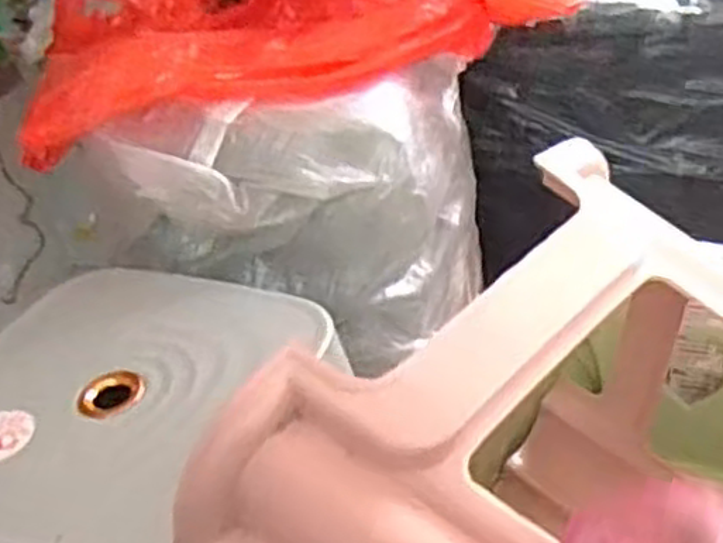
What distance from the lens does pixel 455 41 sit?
0.867 meters

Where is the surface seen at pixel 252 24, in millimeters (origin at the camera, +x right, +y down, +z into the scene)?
(-96, -230, 884)

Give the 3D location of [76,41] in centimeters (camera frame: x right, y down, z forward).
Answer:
(-26.4, -21.9, 92.9)

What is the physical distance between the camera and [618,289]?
454 mm

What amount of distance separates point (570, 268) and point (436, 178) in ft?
1.239

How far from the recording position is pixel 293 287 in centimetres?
81.1

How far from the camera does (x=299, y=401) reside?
41.1cm

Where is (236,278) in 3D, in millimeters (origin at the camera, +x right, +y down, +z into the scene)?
(-106, 6, 839)

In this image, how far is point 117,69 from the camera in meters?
0.756

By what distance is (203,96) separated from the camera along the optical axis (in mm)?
764

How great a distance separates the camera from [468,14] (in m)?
0.858

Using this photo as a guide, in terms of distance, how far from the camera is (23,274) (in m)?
1.396

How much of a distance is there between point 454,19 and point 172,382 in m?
0.425

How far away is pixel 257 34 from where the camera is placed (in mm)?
860
